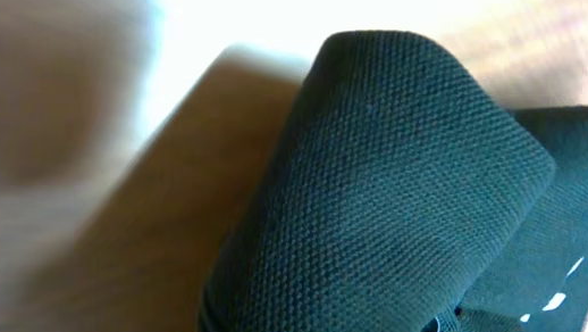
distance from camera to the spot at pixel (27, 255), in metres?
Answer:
Roughly 0.104 m from the viewpoint.
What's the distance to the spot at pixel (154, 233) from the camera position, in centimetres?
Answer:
About 11.7 cm from the camera.
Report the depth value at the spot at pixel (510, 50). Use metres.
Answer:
Maybe 0.155 m.
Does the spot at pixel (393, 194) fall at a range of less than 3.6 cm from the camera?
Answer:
No
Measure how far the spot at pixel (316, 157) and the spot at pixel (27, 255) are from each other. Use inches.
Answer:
About 3.7 in apart.
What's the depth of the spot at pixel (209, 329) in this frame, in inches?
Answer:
Approximately 2.4 in.
